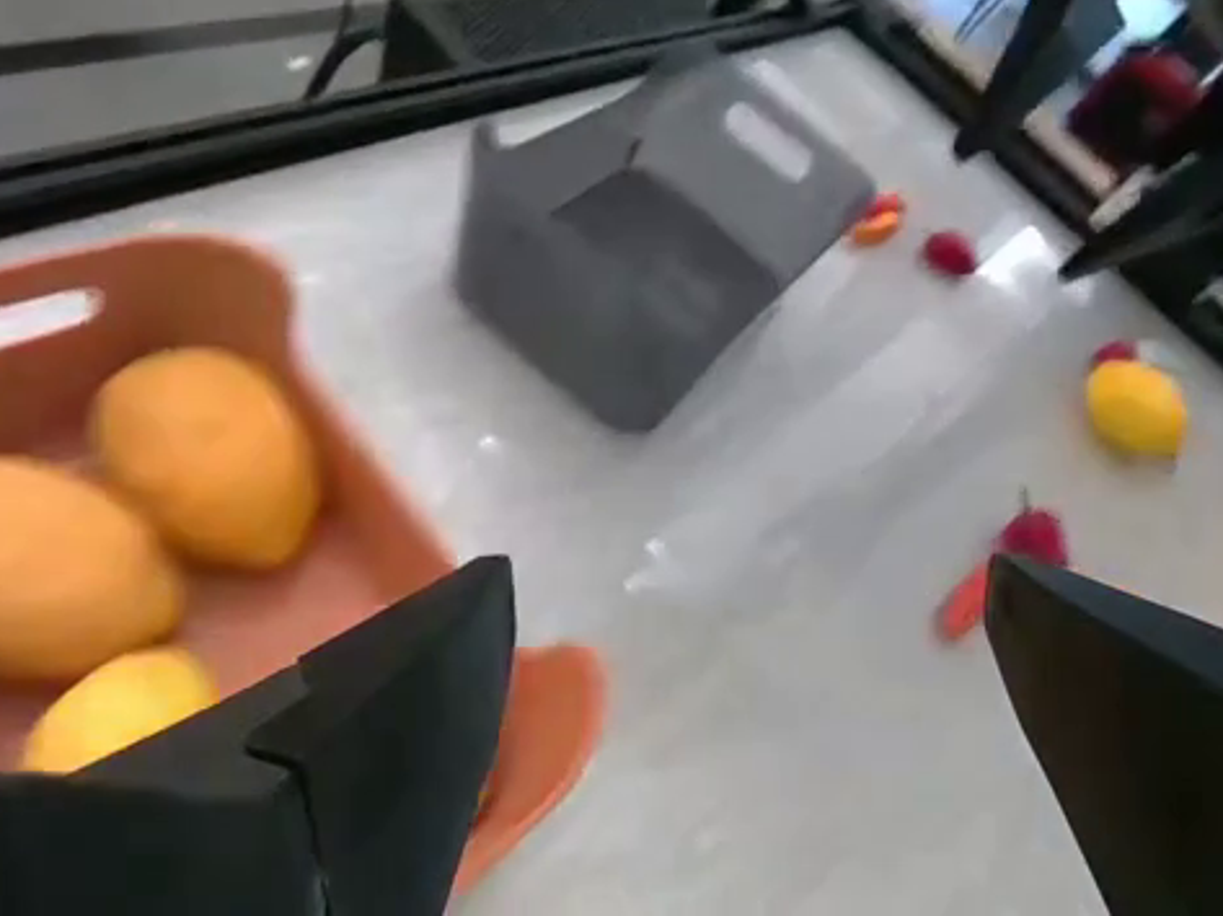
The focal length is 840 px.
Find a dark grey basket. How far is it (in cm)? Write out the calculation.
Position in the image: (642, 244)
Edges: (553, 130), (752, 323)
Apparent span = sqrt((752 - 553)^2 + (323 - 130)^2) = 277 px
True span ≈ 14.7 cm
Depth = focal length * true span / apparent span = 840 * 14.7 / 277 = 44.6 cm
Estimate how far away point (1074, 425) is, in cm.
55.2
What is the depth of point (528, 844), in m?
0.276
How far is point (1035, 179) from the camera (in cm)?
73.5
